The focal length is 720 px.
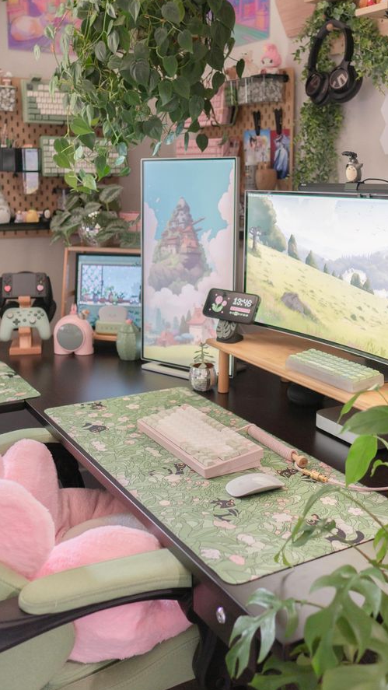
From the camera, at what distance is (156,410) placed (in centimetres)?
186

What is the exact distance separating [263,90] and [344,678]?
84.8 inches

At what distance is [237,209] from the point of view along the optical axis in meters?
2.06

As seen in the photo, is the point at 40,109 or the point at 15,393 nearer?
the point at 15,393

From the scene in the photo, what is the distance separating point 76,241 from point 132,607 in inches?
88.7

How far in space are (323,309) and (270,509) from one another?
2.02 feet

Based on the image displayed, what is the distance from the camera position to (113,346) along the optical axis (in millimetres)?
2573

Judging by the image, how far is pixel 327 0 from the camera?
2123 millimetres

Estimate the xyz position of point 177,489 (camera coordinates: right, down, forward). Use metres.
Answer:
(-0.03, 0.28, 1.43)

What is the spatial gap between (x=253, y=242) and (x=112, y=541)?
98 cm

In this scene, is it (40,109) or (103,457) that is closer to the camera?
(103,457)

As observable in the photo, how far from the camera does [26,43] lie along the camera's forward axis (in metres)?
3.04

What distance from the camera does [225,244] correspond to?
6.88 feet

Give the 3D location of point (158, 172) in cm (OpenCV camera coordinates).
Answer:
(-11, -54, 222)

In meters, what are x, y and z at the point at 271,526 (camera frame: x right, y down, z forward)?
(0.14, 0.32, 1.30)

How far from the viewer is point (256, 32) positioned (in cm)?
264

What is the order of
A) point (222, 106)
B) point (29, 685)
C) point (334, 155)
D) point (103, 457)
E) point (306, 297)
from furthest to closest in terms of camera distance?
point (222, 106) → point (334, 155) → point (306, 297) → point (103, 457) → point (29, 685)

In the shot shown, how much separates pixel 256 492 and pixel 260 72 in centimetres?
166

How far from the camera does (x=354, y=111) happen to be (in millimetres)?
2211

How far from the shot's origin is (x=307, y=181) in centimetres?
236

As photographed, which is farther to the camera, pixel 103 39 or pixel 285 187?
pixel 285 187

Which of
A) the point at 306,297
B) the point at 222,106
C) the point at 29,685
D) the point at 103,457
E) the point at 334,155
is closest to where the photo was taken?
the point at 29,685

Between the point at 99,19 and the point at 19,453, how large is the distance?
3.60 feet
